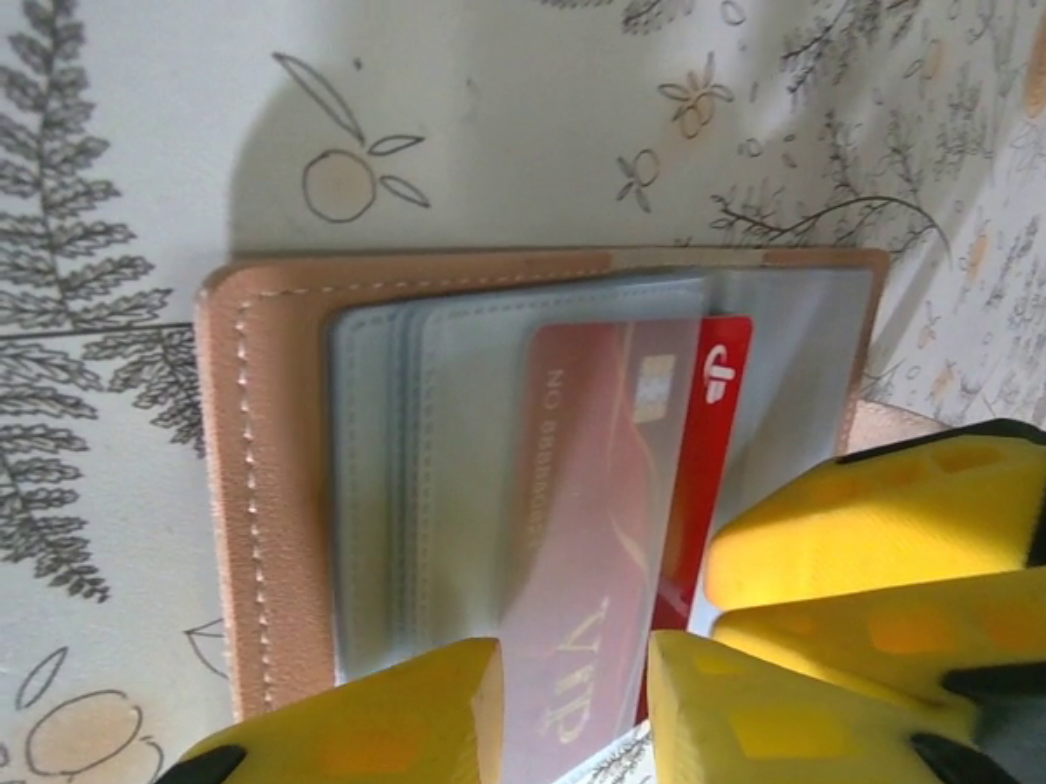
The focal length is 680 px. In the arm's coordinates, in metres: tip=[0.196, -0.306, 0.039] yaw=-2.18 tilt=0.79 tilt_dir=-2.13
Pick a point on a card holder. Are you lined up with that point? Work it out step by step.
Card holder: pixel (264, 490)
Where the gripper would land if it went straight down: (510, 621)
Offset right in the picture ~ -0.029 m
Offset up in the picture ~ 0.032 m
Picture right, in the arm's axes = (cos(yaw), sin(yaw)) = (cos(-2.18), sin(-2.18)) = (-0.572, -0.820)
Picture up, in the arm's axes = (-sin(yaw), cos(yaw)) = (0.820, -0.572)
Move = offset right * picture right + offset up * picture up = -0.029 * (-0.572, -0.820) + 0.032 * (0.820, -0.572) = (0.043, 0.005) m
Goal = tip + move = (0.196, -0.306) + (0.043, 0.005) = (0.239, -0.301) m
Length of the move = sqrt(0.043**2 + 0.005**2) = 0.043 m
Lined up (within 0.02 m)? 0.043 >= 0.02, so no
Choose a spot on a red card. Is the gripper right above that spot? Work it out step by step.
Red card: pixel (611, 490)
Where the gripper would land if it went straight down: (510, 621)
Offset right in the picture ~ 0.021 m
Offset up in the picture ~ 0.014 m
Picture right, in the arm's axes = (cos(yaw), sin(yaw)) = (cos(-2.18), sin(-2.18)) = (-0.572, -0.820)
Picture up, in the arm's axes = (-sin(yaw), cos(yaw)) = (0.820, -0.572)
Move = offset right * picture right + offset up * picture up = 0.021 * (-0.572, -0.820) + 0.014 * (0.820, -0.572) = (-0.001, -0.025) m
Goal = tip + move = (0.196, -0.306) + (-0.001, -0.025) = (0.195, -0.331) m
Length of the move = sqrt((-0.001)**2 + (-0.025)**2) = 0.025 m
Lined up (within 0.02 m)? 0.025 >= 0.02, so no
